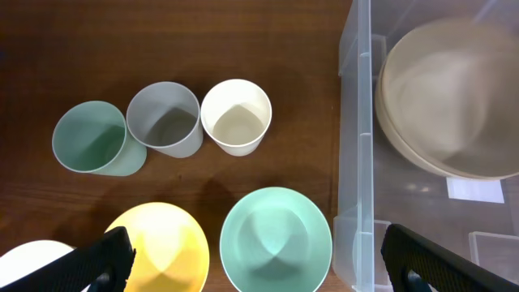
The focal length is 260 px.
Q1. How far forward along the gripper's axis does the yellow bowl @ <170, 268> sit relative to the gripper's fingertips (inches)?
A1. 5.7 inches

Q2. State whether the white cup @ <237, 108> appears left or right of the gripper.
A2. Left

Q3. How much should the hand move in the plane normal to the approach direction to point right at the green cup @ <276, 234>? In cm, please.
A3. Right 2.1 centimeters, down 16.9 centimeters

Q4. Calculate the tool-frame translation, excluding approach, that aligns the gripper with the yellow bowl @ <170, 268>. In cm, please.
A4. Left 10.6 centimeters, down 19.5 centimeters

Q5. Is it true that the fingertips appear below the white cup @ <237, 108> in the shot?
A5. Yes

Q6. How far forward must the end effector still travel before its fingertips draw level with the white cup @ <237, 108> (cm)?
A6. 26.3 centimeters

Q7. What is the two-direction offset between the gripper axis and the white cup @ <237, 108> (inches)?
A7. Left 1.2 inches, down 1.4 inches

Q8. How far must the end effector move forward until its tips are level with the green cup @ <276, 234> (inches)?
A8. 6.9 inches

